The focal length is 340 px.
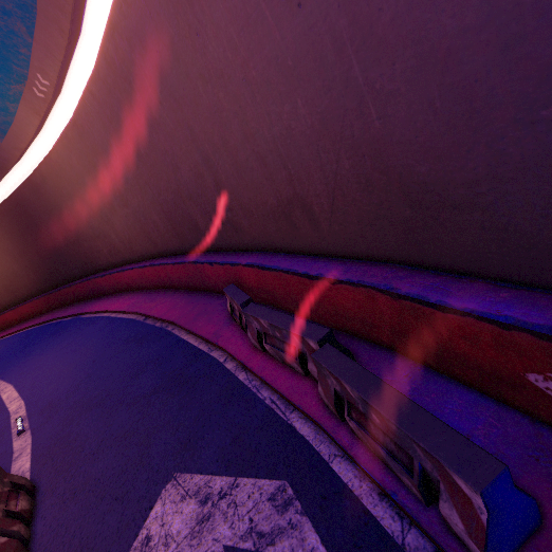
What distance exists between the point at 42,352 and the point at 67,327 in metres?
2.35

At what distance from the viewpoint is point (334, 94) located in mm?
4168

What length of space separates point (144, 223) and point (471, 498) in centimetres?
1338

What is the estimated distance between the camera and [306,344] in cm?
540

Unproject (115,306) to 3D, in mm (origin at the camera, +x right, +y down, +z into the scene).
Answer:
(-7855, 1459, 16055)

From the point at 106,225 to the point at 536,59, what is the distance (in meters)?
16.9

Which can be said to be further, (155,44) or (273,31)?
(155,44)

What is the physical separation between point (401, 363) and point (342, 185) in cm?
278

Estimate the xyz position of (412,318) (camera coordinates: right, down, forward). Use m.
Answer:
(1.76, 0.55, 4.55)

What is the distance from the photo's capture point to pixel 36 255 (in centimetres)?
2146

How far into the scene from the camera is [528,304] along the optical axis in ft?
11.2

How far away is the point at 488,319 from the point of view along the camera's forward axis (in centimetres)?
352

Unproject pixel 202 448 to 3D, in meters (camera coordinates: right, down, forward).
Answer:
(-1.24, 2.86, 5.65)

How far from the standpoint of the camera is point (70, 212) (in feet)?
56.2

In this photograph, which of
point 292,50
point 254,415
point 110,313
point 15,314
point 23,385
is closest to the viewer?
point 292,50

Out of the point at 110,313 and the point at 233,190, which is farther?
the point at 110,313

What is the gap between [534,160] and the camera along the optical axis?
9.45ft

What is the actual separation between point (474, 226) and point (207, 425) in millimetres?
5181

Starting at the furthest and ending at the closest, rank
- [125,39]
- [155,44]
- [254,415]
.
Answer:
[125,39] > [155,44] > [254,415]

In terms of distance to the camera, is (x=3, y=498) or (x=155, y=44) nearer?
(x=3, y=498)

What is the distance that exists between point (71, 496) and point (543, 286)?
7830mm

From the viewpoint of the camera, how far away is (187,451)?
576 cm

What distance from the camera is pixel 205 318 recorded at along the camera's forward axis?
9.86 metres
